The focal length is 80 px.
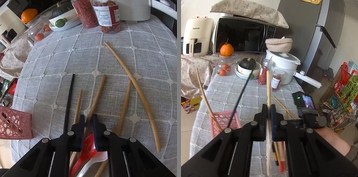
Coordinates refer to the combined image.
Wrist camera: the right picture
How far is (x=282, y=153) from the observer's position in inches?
8.46

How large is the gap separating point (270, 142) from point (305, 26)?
78.2 centimetres

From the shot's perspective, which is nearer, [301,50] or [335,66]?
[301,50]

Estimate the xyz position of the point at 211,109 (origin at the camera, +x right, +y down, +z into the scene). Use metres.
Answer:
(-0.232, 0.086, 0.272)

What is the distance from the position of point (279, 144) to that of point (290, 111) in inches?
7.06

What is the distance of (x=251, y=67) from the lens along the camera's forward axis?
474 millimetres

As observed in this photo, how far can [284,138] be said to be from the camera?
0.222ft

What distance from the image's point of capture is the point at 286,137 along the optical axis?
6.4cm

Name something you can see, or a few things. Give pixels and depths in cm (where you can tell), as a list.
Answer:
- pink basket [223, 119]: 19.6 cm
- squash [248, 66]: 46.5 cm
- clear sleeve [268, 84]
- white pot [283, 67]: 45.9 cm
- microwave [244, 35]: 47.8 cm
- wire rack [347, 98]

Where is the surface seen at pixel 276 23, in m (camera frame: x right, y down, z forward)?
(0.056, -0.495, 0.497)

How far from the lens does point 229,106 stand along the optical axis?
12.44 inches

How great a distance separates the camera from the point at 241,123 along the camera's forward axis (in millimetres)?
274

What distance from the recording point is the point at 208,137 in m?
0.184

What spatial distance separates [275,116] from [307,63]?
0.642 m

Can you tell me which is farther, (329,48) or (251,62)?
(329,48)

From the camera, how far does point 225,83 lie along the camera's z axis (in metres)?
0.414

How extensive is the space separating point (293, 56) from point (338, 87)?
1.377ft

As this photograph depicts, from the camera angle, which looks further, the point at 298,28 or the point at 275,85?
the point at 298,28
